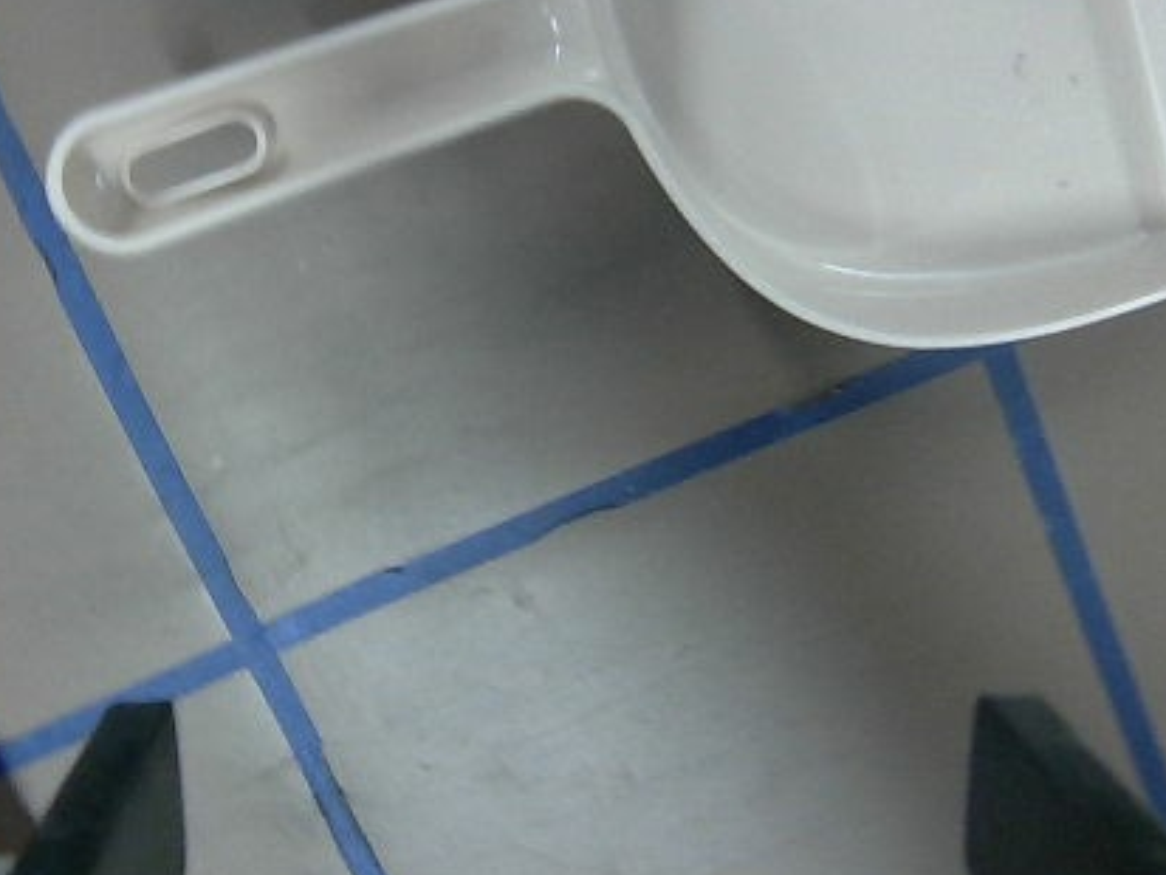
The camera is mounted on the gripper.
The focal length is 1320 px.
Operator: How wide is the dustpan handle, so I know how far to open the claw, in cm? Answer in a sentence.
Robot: The true width of the dustpan handle is 3.0 cm.
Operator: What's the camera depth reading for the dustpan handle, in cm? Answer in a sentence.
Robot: From where the picture was taken, the dustpan handle is about 30.4 cm away.
